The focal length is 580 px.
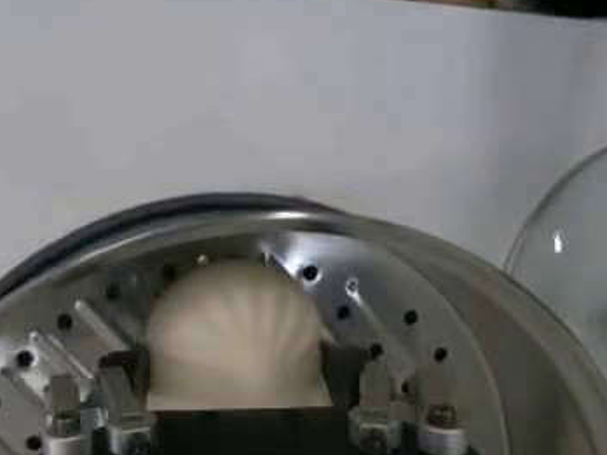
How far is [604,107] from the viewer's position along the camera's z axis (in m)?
0.47

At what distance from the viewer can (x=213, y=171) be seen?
1.267 ft

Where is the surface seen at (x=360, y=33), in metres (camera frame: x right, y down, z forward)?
(0.037, -0.133, 0.407)

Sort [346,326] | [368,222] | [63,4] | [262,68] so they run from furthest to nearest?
1. [262,68]
2. [63,4]
3. [346,326]
4. [368,222]

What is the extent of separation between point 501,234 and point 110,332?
0.32 meters

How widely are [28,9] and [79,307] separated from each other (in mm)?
220

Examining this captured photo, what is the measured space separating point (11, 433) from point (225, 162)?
0.22 m

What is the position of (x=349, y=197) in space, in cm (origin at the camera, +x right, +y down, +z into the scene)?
(3.1, -2.1, 41.8)

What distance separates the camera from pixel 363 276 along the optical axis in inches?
10.33

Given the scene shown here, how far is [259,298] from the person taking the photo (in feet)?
0.75

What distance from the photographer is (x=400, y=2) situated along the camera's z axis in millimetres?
413

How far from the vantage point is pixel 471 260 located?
7.74 inches

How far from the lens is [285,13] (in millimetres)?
390

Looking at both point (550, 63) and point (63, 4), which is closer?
point (63, 4)

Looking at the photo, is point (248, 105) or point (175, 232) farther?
point (248, 105)

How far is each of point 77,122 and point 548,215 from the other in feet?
1.15

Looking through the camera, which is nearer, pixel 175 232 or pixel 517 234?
pixel 175 232

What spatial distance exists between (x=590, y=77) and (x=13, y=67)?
0.41 m

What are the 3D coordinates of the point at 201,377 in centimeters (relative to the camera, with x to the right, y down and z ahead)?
(-3.9, 5.7, 21.3)

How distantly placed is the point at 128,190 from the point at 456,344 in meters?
0.22

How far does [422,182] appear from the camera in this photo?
433mm

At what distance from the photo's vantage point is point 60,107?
35.3 centimetres

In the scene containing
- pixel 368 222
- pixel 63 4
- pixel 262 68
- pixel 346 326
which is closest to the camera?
pixel 368 222
